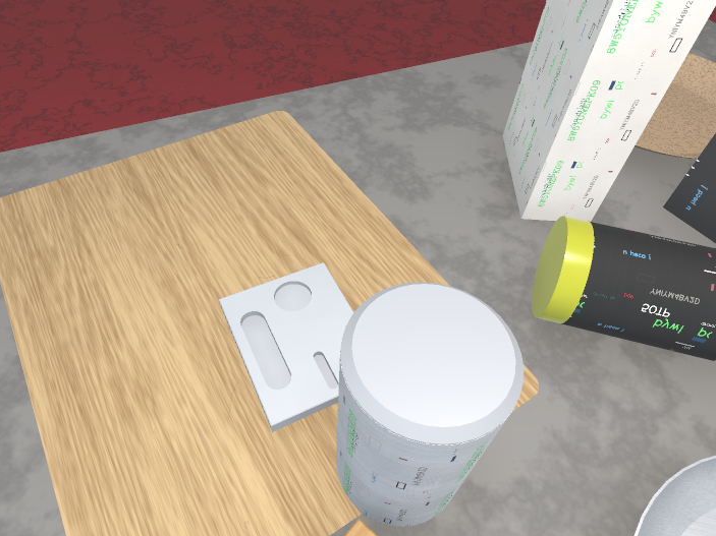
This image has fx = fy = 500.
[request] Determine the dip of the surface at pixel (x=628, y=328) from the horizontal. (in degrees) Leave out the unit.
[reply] 89
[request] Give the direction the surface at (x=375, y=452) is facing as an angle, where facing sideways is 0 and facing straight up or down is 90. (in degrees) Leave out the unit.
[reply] 0
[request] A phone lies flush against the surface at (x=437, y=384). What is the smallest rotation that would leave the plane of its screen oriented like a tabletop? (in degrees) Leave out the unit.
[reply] 0
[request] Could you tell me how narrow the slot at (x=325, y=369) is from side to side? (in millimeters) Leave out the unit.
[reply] 7
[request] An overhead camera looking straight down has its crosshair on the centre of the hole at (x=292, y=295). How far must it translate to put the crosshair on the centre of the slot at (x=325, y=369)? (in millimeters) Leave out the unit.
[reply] 59
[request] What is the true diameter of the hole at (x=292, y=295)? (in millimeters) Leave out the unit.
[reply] 25
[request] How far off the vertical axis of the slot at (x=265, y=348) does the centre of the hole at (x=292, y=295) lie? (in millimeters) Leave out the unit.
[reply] 42
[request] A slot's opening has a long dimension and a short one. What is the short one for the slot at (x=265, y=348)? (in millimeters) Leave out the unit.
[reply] 16
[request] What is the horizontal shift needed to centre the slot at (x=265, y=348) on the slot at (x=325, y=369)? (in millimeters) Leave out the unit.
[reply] 40
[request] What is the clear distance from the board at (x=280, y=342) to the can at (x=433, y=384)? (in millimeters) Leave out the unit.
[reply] 12
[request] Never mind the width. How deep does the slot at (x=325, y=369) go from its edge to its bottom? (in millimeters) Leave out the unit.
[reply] 4
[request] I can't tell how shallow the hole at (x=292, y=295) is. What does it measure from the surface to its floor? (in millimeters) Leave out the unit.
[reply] 3
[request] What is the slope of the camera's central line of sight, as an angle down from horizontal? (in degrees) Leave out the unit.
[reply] 50
